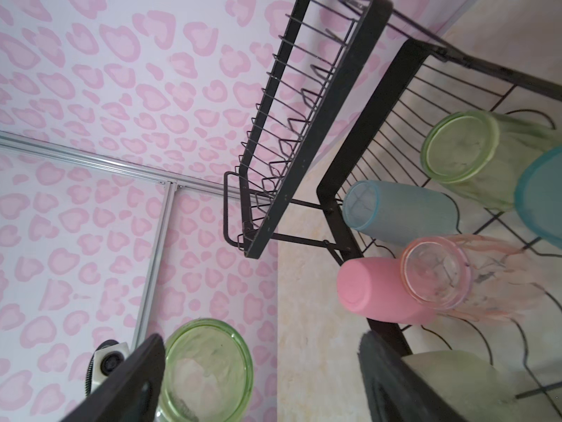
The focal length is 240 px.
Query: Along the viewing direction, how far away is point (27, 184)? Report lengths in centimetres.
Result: roughly 61.6cm
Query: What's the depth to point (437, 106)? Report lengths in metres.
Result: roughly 0.370m
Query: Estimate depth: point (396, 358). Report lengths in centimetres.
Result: roughly 8.1cm
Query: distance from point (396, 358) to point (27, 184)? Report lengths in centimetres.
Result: roughly 95.1cm
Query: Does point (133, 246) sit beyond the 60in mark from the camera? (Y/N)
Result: N
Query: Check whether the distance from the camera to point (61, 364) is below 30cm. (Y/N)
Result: N
